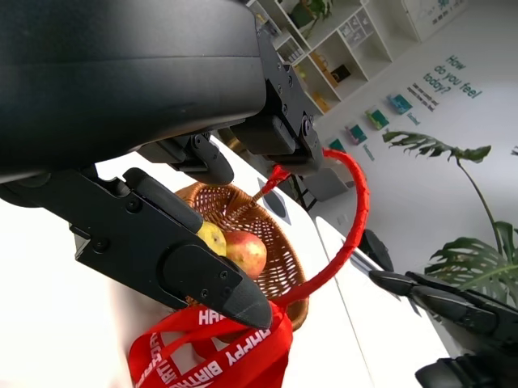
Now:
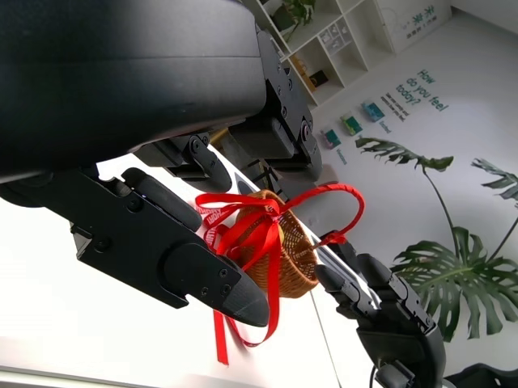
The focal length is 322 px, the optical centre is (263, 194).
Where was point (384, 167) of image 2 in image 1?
[414, 161]
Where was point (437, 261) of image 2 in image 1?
[478, 259]
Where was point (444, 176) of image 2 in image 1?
[481, 167]
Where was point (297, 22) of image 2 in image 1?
[316, 17]
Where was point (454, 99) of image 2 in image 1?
[488, 84]
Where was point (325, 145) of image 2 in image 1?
[351, 141]
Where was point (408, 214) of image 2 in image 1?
[442, 209]
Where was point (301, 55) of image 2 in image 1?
[321, 50]
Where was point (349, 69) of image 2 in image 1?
[372, 62]
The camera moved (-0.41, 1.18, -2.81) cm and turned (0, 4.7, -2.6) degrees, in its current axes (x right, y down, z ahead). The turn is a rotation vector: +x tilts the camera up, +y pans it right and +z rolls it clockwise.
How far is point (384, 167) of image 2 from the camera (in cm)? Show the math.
Same point in image 1: (414, 161)
Lens distortion: small
With the camera's turn undone = (414, 161) rotated by (0, -4.7, 2.6) degrees = (384, 168)
Parallax in y = 168 - 167 = 1 px, too small to triangulate
Estimated depth ≈ 319.4 cm
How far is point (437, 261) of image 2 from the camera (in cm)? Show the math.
Same point in image 1: (478, 259)
Lens distortion: small
With the camera's turn undone = (478, 259) rotated by (0, -4.7, 2.6) degrees = (439, 264)
Parallax in y = 264 - 261 = 3 px, too small to triangulate
Estimated depth ≈ 151.7 cm
